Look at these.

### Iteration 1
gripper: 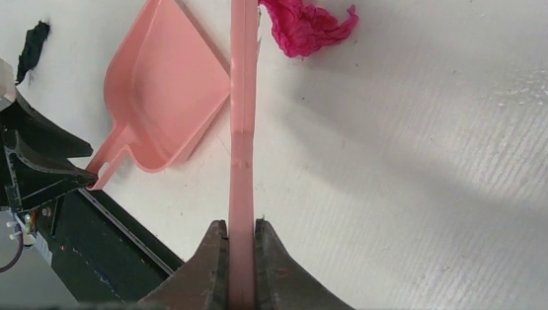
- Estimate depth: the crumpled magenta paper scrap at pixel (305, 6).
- Depth: 316 mm.
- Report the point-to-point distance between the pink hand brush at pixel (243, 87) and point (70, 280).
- 502 mm or so.
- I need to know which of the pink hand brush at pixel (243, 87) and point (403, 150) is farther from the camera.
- That would be point (403, 150).

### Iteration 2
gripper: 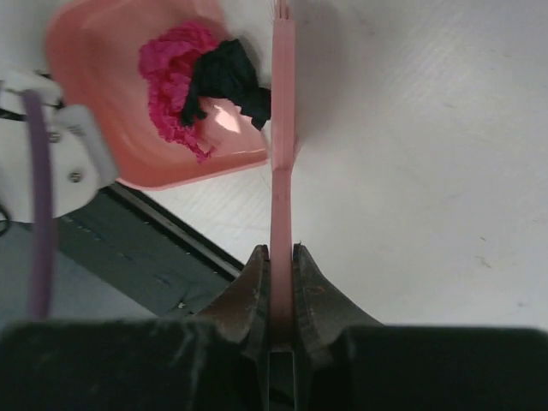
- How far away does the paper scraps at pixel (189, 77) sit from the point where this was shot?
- 265 mm or so.
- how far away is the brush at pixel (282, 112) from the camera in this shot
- That's 152 mm.
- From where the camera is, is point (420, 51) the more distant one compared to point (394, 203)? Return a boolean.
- False
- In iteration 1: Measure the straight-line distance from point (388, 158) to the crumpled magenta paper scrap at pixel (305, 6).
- Around 126 mm.
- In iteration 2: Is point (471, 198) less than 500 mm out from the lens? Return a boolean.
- True
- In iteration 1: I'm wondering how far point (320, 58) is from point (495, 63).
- ~113 mm
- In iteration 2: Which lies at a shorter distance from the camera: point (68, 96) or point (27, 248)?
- Pretty sure it's point (68, 96).
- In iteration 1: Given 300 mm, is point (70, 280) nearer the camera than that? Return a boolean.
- False
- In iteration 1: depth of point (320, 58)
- That's 313 mm.
